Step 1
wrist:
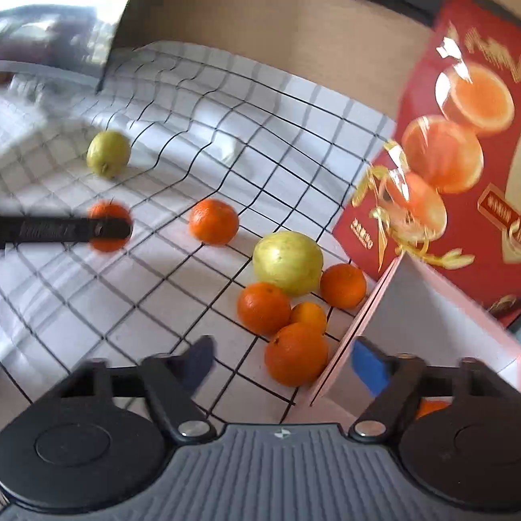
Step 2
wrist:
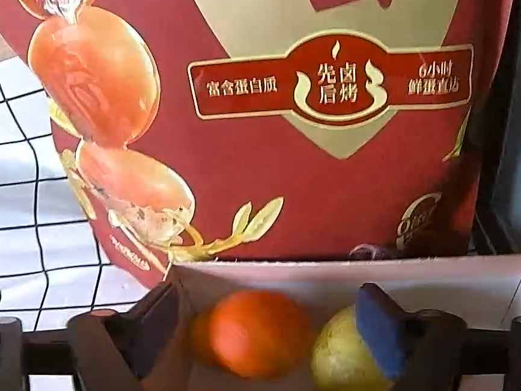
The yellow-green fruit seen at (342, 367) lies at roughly 19cm from the camera.
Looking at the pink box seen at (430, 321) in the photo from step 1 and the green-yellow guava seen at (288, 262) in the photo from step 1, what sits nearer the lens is the green-yellow guava.
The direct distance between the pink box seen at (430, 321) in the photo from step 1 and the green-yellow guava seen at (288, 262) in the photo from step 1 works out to 18cm.
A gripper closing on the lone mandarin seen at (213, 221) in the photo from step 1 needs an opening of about 5cm.
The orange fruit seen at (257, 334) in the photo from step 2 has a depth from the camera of 21cm.
